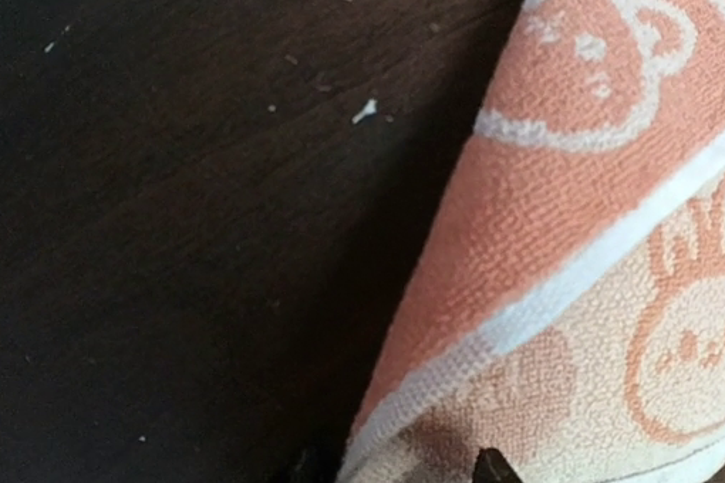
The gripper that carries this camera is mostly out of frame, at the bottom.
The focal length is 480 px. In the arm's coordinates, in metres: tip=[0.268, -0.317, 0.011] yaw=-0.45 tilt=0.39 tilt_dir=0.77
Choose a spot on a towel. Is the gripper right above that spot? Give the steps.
Towel: pixel (614, 313)
Spot straight below the gripper: (392, 467)
Gap right in the image ≈ 0.051 m
Gap up in the image ≈ 0.033 m
Image right, in the arm's axes = (cos(yaw), sin(yaw)) = (cos(-0.45), sin(-0.45)) = (0.900, -0.435)
Image up, in the arm's axes = (-sin(yaw), cos(yaw)) = (0.435, 0.900)
Move = gap right × image right + gap up × image up = 0.051 × (0.900, -0.435) + 0.033 × (0.435, 0.900) = (0.060, 0.008) m
New position = tip + move = (0.268, -0.317) + (0.060, 0.008) = (0.328, -0.309) m
Distance to move = √(0.060² + 0.008²) = 0.061 m
Lined up (within 0.02 m)? 0.061 ≥ 0.02, so no
